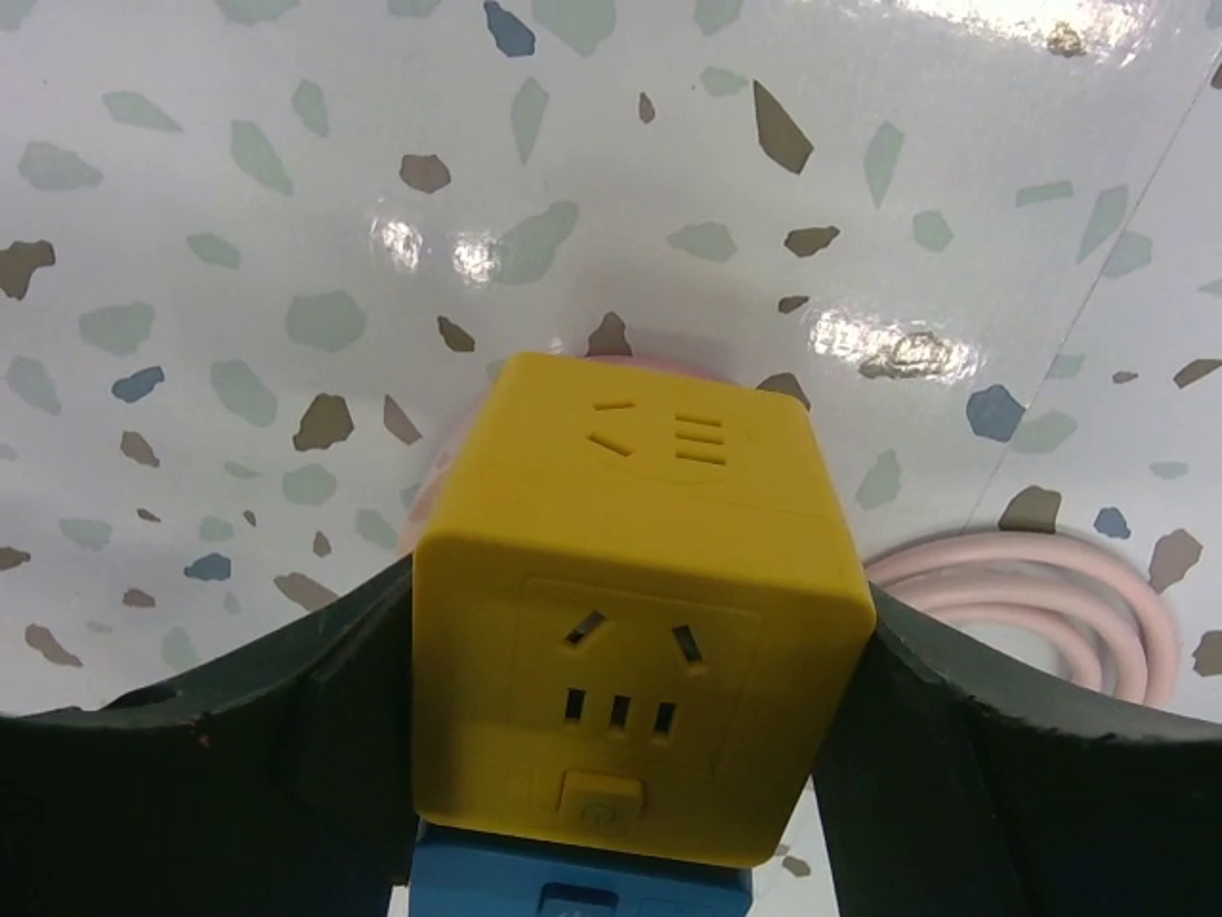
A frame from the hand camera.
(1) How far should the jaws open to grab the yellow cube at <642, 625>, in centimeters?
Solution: About 5.8 cm.
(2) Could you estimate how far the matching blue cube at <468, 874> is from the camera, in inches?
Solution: Around 4.8 in.
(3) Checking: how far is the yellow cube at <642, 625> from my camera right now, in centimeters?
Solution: The camera is 9.6 cm from the yellow cube at <642, 625>.
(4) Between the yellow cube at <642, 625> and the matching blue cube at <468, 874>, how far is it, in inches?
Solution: Approximately 2.3 in.
